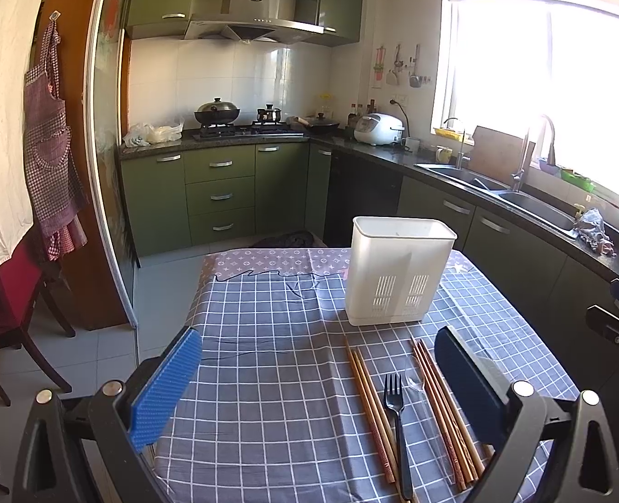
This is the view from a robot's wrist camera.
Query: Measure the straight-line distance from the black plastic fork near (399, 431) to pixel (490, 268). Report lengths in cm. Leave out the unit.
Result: 87.2
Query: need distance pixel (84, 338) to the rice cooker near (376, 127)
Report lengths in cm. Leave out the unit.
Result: 211.6
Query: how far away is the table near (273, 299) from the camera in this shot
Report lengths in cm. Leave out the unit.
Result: 46.9
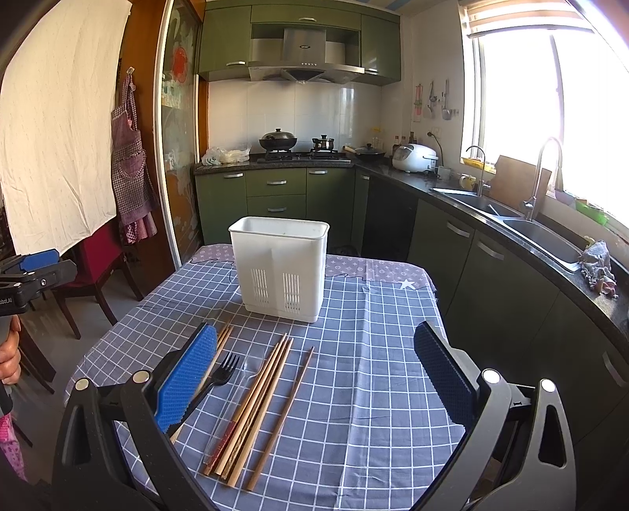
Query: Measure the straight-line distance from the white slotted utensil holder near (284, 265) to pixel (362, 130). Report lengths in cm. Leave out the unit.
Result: 231.5
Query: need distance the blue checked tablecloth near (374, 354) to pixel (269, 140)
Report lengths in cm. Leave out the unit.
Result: 185.8
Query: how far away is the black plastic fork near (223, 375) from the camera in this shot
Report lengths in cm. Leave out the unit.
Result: 29.3
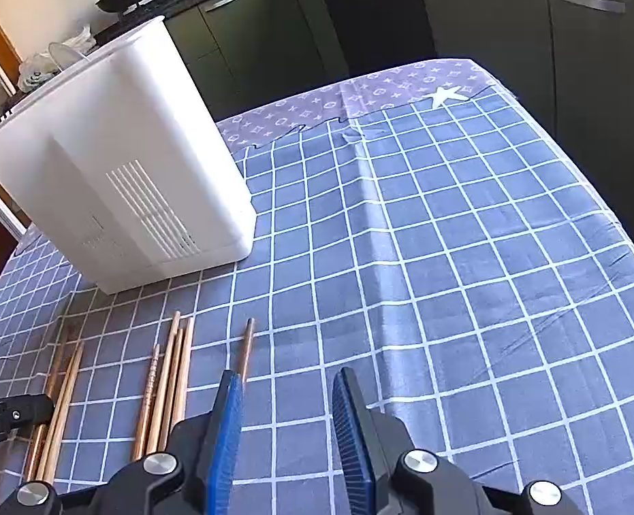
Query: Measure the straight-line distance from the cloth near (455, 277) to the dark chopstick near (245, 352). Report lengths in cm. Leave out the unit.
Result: 11.7
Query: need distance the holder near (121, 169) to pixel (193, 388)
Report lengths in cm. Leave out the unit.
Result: 13.0
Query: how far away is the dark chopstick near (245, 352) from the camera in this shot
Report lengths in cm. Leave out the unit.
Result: 21.5
